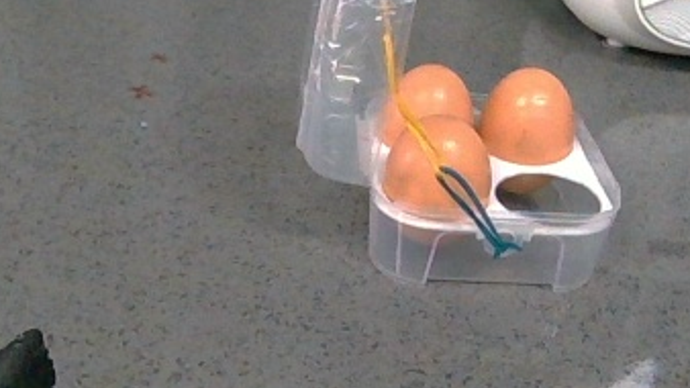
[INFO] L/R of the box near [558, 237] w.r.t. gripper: right
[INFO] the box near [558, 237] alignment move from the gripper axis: right: 8.7 cm and down: 10.4 cm
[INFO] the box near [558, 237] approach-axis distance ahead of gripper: 18.5 cm
